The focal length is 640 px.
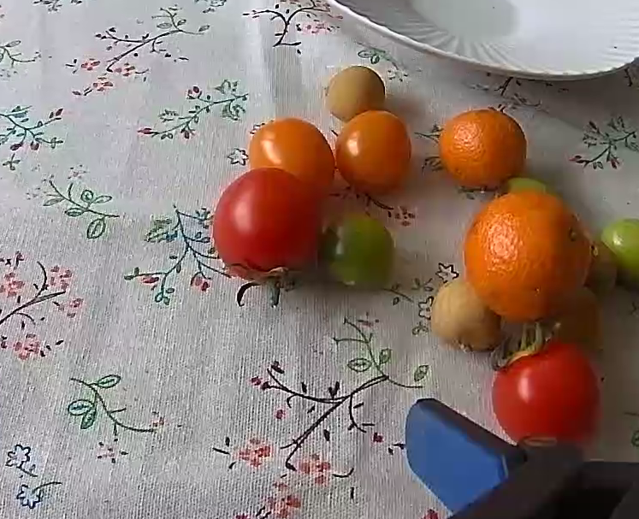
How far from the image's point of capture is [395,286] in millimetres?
233

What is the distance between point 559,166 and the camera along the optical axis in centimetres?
27.2

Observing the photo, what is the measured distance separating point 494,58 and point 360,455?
0.19 metres

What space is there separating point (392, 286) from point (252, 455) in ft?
0.26

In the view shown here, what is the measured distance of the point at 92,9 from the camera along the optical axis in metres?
0.32

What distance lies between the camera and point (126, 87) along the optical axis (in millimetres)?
283

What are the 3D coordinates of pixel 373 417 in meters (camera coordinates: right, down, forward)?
(0.018, 0.051, 0.203)

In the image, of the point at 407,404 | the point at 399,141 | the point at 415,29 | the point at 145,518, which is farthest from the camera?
the point at 415,29

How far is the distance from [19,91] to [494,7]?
26.3 centimetres

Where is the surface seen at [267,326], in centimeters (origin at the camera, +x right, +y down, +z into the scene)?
(-1.8, 2.3, 21.9)

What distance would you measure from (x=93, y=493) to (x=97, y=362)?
0.153ft

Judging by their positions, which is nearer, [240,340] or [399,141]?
[240,340]

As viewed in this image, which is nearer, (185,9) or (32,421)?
(32,421)

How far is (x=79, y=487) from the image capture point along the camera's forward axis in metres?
0.18

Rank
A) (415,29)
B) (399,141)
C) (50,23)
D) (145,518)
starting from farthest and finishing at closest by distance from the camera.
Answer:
1. (50,23)
2. (415,29)
3. (399,141)
4. (145,518)

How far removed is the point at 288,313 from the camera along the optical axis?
0.22 meters

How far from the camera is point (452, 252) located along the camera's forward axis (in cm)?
24.4

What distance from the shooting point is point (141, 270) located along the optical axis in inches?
8.92

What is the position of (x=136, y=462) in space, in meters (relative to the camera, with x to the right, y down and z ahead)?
(-0.055, 0.064, 0.185)

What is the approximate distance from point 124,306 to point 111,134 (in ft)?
0.29

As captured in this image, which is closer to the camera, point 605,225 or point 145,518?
point 145,518

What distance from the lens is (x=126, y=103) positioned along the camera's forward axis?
27.7 centimetres

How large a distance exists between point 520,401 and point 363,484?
5.4 centimetres
